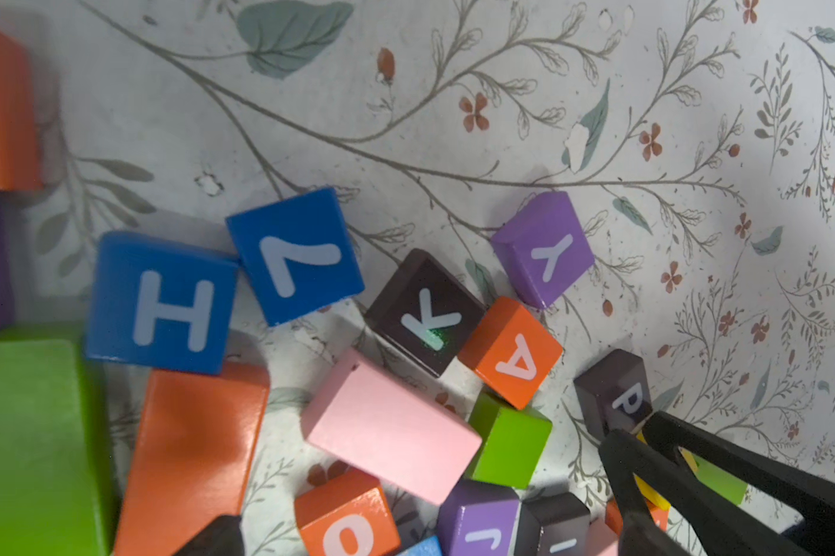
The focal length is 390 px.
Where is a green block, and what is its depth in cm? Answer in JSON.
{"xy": [10, 392], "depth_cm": 9.0}
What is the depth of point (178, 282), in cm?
9.9
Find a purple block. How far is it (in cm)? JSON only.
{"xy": [540, 245], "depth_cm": 14.1}
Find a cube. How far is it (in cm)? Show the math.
Location: (288, 237)
Opposite edges: (247, 272), (349, 238)
Size in pixels = √((349 - 247)² + (272 - 238)²) = 108 px
Real size ≈ 2.8 cm
Depth = focal length × real size / size in pixels = 390 × 2.8 / 108 = 10.1 cm
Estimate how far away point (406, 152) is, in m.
0.130
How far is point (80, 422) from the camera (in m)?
0.097
